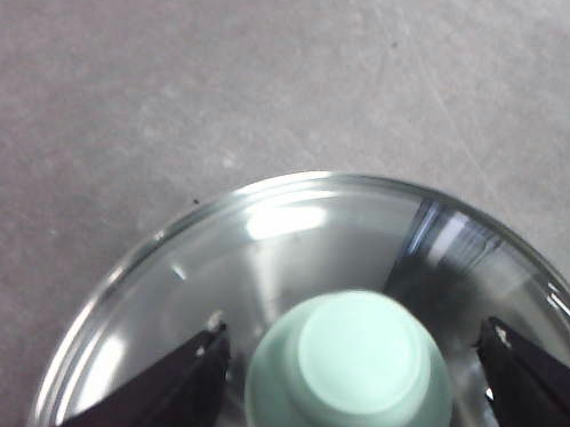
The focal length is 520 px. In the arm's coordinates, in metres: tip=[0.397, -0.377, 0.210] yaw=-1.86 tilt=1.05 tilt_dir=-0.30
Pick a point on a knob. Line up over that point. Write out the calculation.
Knob: at (354, 381)
Going straight down, the gripper lands at: (360, 336)
Error right in the picture ≈ -0.002 m
Error up in the picture ≈ -0.015 m
Picture right, in the arm's axes = (cos(yaw), sin(yaw)) = (cos(-1.86), sin(-1.86)) = (-0.285, -0.958)
Picture up, in the arm's axes = (-sin(yaw), cos(yaw)) = (0.958, -0.285)
Move = error right × picture right + error up × picture up = -0.002 × (-0.285, -0.958) + (-0.015) × (0.958, -0.285) = (-0.014, 0.006) m
New position = tip + move = (0.397, -0.377) + (-0.014, 0.006) = (0.383, -0.371) m
Distance to move = √((-0.014)² + 0.006²) = 0.015 m
Lined up before moving (within 0.02 m)? 0.015 < 0.02, so yes
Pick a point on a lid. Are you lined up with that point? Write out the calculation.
Lid: at (313, 234)
Going straight down, the gripper lands at: (360, 336)
Error right in the picture ≈ -0.015 m
Error up in the picture ≈ 0.052 m
Picture right, in the arm's axes = (cos(yaw), sin(yaw)) = (cos(-1.86), sin(-1.86)) = (-0.285, -0.958)
Picture up, in the arm's axes = (-sin(yaw), cos(yaw)) = (0.958, -0.285)
Move = error right × picture right + error up × picture up = -0.015 × (-0.285, -0.958) + 0.052 × (0.958, -0.285) = (0.054, 0.000) m
New position = tip + move = (0.397, -0.377) + (0.054, 0.000) = (0.451, -0.377) m
Distance to move = √(0.054² + 0.000²) = 0.054 m
Lined up (within 0.02 m)? 0.054 ≥ 0.02, so no
